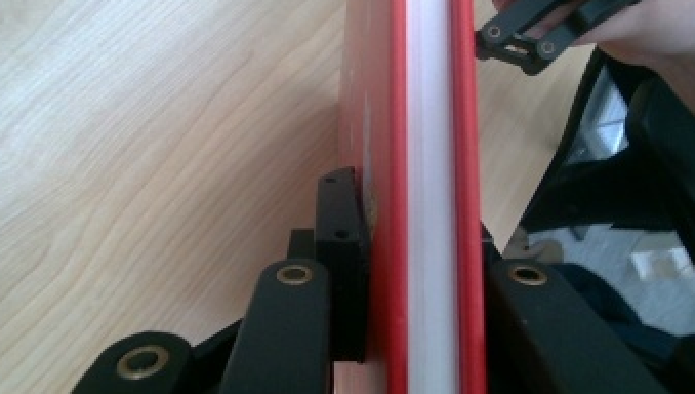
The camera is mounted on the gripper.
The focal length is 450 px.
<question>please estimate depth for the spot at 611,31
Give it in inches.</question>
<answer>About 8.5 inches.</answer>
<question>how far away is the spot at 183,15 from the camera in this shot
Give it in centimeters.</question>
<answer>About 26.0 centimeters.</answer>
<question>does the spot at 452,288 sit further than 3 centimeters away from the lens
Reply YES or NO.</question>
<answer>YES.</answer>
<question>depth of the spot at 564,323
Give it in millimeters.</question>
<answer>About 63 millimeters.</answer>
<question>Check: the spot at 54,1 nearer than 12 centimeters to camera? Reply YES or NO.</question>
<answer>NO.</answer>
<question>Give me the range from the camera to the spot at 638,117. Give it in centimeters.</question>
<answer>About 38.0 centimeters.</answer>
